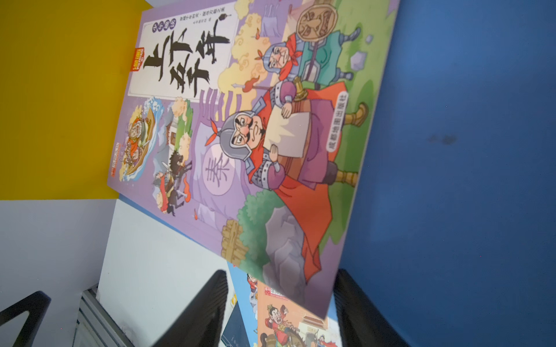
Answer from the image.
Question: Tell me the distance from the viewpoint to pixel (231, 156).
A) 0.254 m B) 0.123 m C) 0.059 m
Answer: B

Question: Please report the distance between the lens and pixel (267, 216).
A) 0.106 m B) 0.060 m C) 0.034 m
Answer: A

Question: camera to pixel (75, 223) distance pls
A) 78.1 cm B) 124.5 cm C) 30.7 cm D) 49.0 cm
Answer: D

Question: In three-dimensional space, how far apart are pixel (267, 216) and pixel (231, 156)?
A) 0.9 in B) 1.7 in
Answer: B

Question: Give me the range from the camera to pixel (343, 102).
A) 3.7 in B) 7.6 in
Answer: A

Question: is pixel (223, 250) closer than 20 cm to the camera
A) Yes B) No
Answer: A

